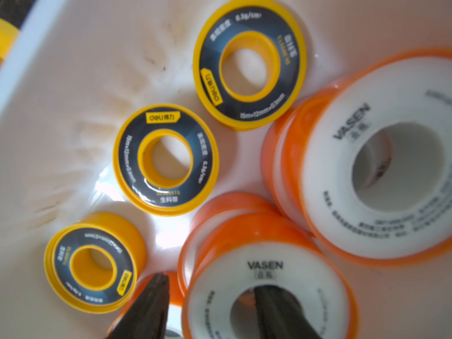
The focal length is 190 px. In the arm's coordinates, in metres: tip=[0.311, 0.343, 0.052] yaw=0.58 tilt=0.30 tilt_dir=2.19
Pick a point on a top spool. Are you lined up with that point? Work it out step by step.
Top spool: at (280, 261)
Going straight down, the gripper lands at: (213, 282)
Error right in the picture ≈ 0.026 m
Error up in the picture ≈ 0.022 m
Picture right, in the arm's axes = (cos(yaw), sin(yaw)) = (cos(0.58), sin(0.58)) = (0.836, 0.548)
Picture up, in the arm's axes = (-sin(yaw), cos(yaw)) = (-0.548, 0.836)
Move = error right × picture right + error up × picture up = 0.026 × (0.836, 0.548) + 0.022 × (-0.548, 0.836) = (0.010, 0.033) m
Target = tip + move = (0.311, 0.343) + (0.010, 0.033) = (0.321, 0.376) m
Length of the move = √(0.010² + 0.033²) = 0.034 m
Lined up (within 0.02 m)? 0.034 ≥ 0.02, so no
